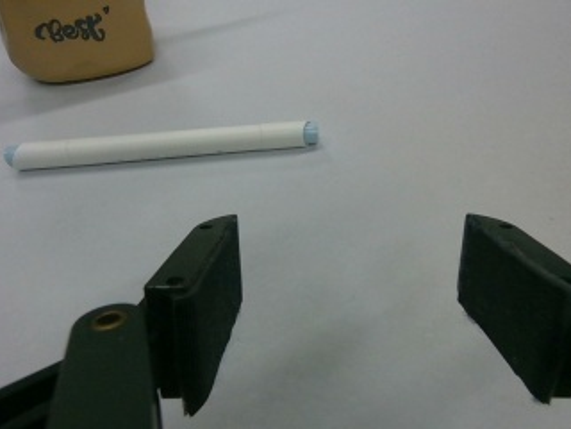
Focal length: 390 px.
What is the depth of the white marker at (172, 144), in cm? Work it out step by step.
Physical size ≈ 14.5 cm
Edge pixels: (4, 158), (317, 133)
Size in pixels = √((317 - 4)² + (158 - 133)²) = 314 px
Depth = focal length × physical size / size in pixels = 390 × 14.5 / 314 = 18.0 cm
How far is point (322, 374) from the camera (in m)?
0.126
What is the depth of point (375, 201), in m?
0.175
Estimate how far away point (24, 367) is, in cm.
12.5
